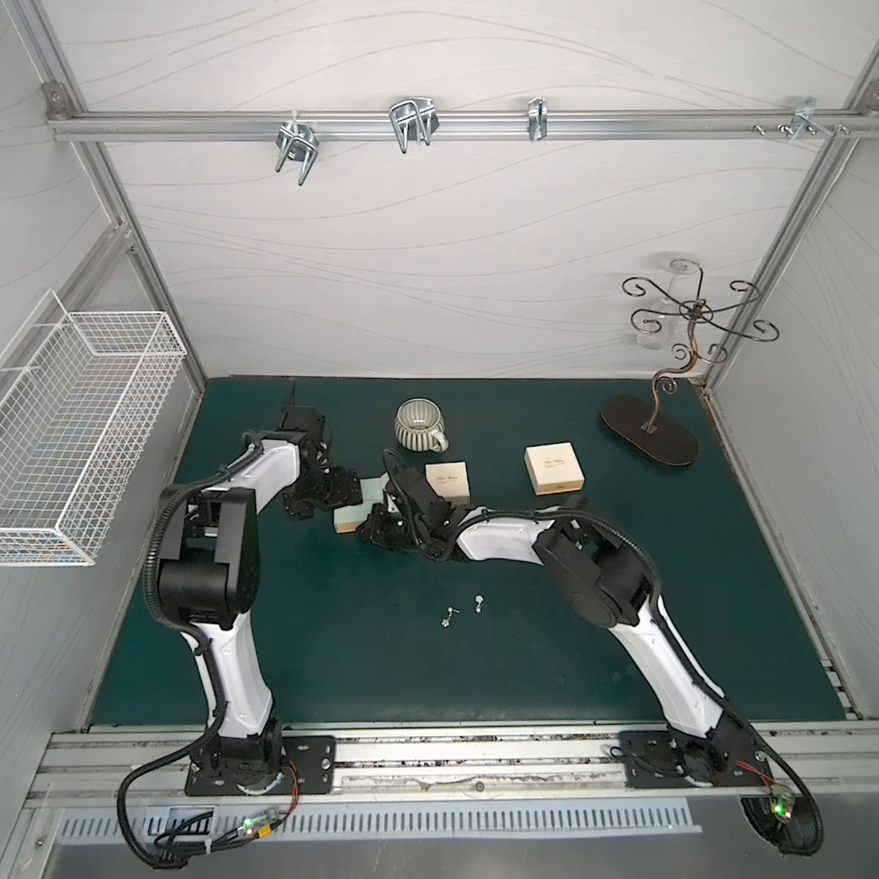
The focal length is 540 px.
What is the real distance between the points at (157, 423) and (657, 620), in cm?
68.7
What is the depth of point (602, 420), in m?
1.16
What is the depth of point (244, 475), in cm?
59.7
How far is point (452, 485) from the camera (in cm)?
99.9
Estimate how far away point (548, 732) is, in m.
0.79
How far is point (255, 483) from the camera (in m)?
0.60
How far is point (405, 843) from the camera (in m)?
0.70
